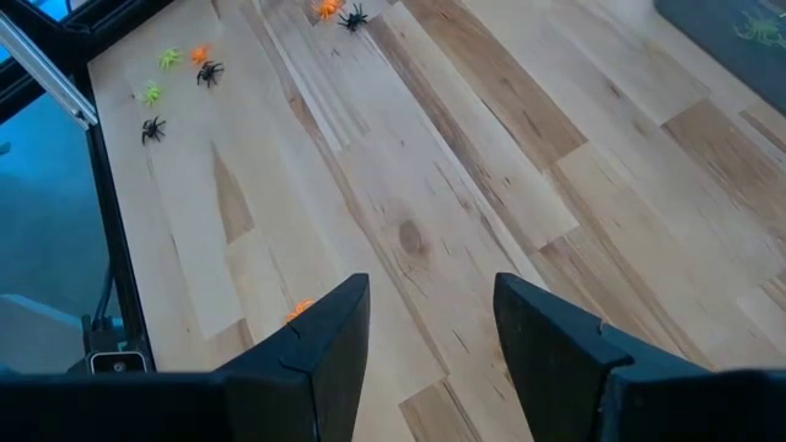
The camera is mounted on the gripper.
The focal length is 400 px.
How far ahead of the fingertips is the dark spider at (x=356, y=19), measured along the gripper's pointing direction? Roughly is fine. 35 centimeters.
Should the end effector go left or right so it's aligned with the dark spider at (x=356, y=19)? Left.
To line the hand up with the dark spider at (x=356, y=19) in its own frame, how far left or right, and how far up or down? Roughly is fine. Left: 6 centimeters / up: 11 centimeters.
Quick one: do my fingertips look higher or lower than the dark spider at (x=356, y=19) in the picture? Lower.
